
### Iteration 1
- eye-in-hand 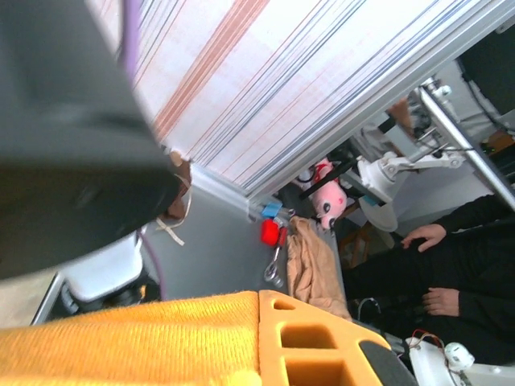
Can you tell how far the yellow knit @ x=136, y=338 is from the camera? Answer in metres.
approximately 0.061 metres
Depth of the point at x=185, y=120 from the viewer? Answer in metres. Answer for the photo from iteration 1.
approximately 0.575 metres
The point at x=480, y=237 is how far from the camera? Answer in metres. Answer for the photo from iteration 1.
approximately 1.017 metres

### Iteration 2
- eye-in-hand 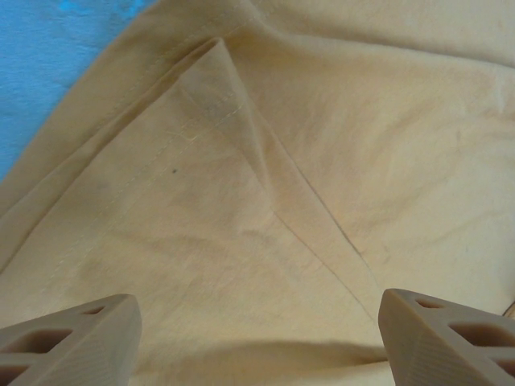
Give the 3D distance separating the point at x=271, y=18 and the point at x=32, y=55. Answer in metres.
approximately 0.095 metres

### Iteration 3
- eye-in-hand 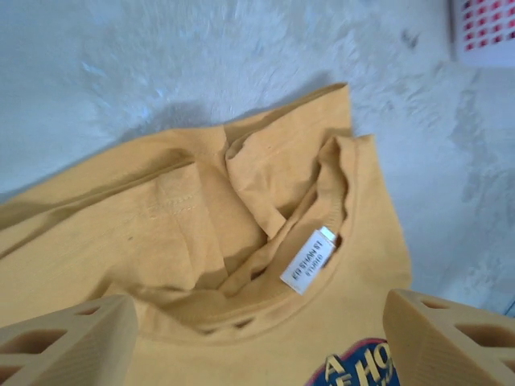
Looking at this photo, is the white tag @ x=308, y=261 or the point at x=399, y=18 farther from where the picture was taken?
the point at x=399, y=18
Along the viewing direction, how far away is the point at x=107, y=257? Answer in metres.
approximately 0.154 metres
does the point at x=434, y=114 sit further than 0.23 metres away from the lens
yes
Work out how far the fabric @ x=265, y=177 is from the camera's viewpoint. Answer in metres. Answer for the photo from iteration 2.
approximately 0.156 metres
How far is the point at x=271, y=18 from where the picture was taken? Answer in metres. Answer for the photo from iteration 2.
approximately 0.141 metres
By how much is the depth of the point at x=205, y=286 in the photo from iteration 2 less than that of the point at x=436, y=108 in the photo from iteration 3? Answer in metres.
0.197 metres
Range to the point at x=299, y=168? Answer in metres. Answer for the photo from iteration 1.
approximately 0.628 metres
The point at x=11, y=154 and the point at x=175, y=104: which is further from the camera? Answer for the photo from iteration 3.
the point at x=175, y=104
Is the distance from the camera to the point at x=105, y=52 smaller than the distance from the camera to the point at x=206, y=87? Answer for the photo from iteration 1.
yes
